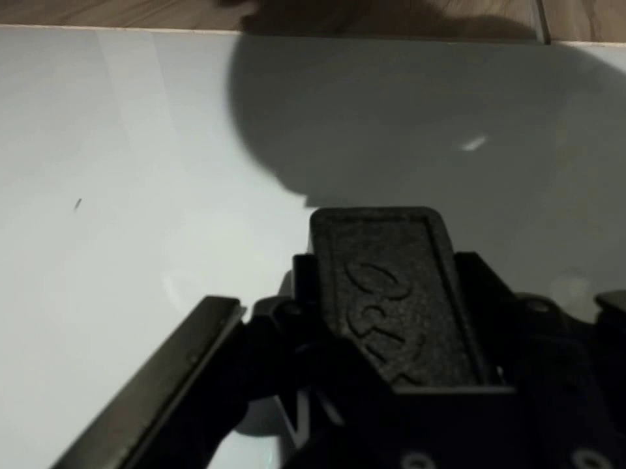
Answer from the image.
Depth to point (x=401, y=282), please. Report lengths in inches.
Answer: About 5.8 inches.
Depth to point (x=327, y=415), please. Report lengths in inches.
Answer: About 3.5 inches.
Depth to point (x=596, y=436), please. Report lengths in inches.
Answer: About 2.9 inches.
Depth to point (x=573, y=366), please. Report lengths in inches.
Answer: About 3.8 inches.
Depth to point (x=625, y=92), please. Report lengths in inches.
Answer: About 13.6 inches.
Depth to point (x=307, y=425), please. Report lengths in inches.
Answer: About 4.1 inches.
